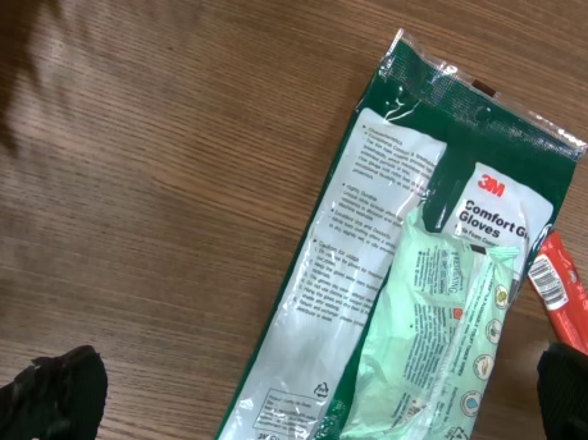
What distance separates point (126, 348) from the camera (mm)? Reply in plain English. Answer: The z-distance from the camera to point (126, 348) is 225 millimetres.
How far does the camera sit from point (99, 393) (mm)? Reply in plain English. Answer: Along the camera's viewing axis, point (99, 393) is 92 millimetres out.
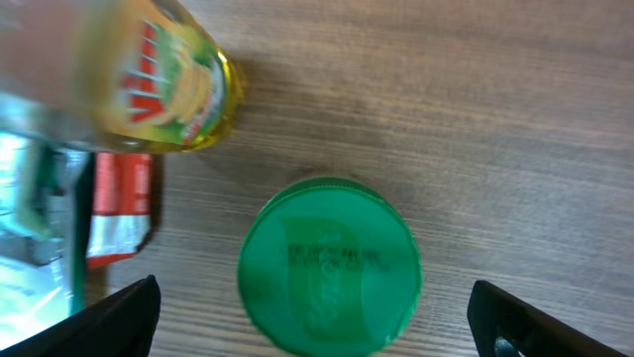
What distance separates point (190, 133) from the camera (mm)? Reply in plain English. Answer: The z-distance from the camera to point (190, 133) is 150 millimetres.
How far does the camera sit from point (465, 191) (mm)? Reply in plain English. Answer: Along the camera's viewing axis, point (465, 191) is 193 millimetres out.
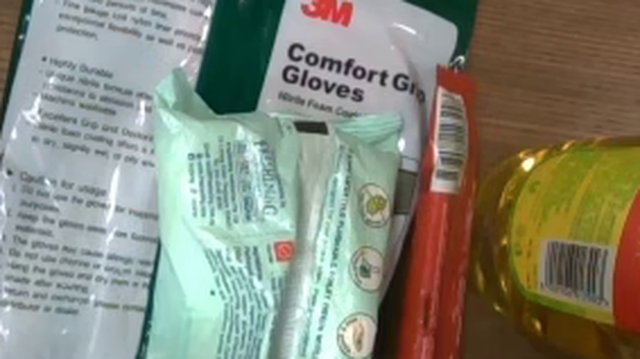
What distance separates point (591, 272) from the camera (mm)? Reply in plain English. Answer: The z-distance from the camera to point (591, 272) is 195 millimetres.
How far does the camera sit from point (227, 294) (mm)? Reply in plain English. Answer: Along the camera's viewing axis, point (227, 294) is 194 millimetres out.
